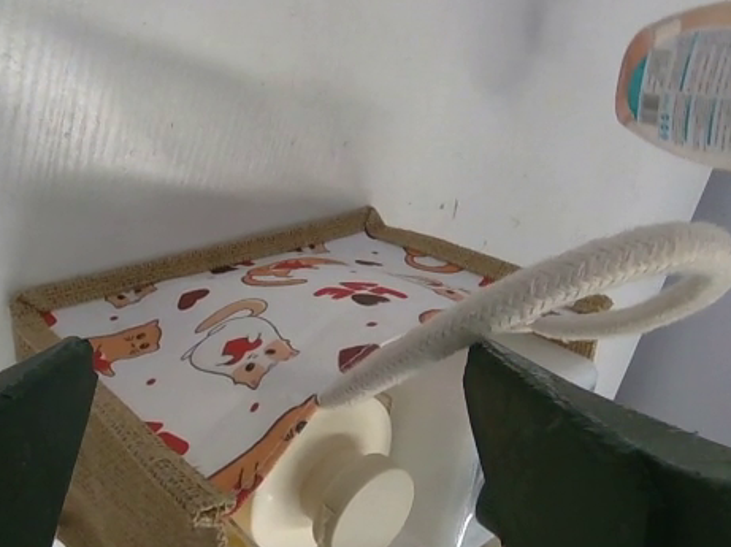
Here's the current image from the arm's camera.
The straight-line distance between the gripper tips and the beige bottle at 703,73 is 31 centimetres.
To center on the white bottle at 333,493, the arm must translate right.
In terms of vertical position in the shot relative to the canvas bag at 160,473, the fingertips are further up.
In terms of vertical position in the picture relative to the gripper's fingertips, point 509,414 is further down.
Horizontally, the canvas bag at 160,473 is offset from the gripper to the left.
